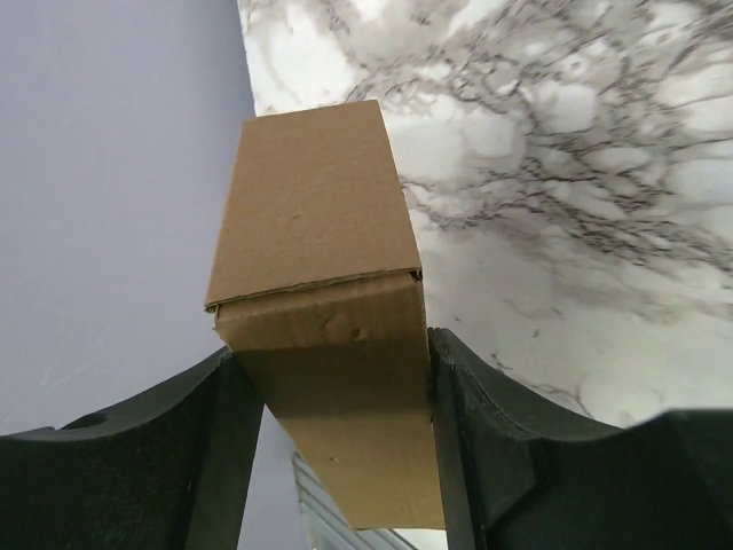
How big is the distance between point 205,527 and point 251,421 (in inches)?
1.34

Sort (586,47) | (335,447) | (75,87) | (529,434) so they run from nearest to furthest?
(529,434) < (335,447) < (586,47) < (75,87)

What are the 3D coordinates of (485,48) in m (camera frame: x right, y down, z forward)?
(0.058, -0.118, 0.226)

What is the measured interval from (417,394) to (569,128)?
0.151m

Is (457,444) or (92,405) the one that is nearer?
(457,444)

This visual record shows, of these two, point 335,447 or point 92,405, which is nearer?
point 335,447

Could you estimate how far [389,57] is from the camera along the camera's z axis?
27.3cm

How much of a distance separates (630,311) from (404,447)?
131 millimetres

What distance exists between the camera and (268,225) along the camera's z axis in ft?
0.382

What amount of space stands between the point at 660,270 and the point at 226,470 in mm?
191

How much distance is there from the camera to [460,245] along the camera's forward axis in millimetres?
273

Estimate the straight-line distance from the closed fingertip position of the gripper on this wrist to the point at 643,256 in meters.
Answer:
0.140

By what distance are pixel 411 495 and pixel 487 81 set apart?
0.201 meters

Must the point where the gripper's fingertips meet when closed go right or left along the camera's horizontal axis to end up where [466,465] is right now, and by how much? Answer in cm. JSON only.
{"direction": "right", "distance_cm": 2.7}

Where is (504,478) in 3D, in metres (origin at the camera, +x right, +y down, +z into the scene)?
(0.020, 0.029, 0.067)

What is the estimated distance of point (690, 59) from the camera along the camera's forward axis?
16.7 centimetres

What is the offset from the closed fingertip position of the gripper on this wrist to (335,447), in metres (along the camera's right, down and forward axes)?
(-0.005, 0.037, 0.000)

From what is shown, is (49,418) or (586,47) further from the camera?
(49,418)

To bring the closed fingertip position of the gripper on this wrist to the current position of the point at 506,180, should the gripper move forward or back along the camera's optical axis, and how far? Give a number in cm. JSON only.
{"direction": "forward", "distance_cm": 8.9}

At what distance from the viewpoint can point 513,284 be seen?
0.253m

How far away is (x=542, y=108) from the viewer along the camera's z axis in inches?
8.39

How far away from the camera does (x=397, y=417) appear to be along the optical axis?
0.137 meters

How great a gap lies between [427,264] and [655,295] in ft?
0.442

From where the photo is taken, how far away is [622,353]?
21.7cm

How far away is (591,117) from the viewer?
19.8cm

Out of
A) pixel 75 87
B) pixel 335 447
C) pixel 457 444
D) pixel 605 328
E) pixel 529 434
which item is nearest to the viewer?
pixel 529 434

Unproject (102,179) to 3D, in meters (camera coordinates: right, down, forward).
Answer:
(-0.226, -0.086, 0.375)
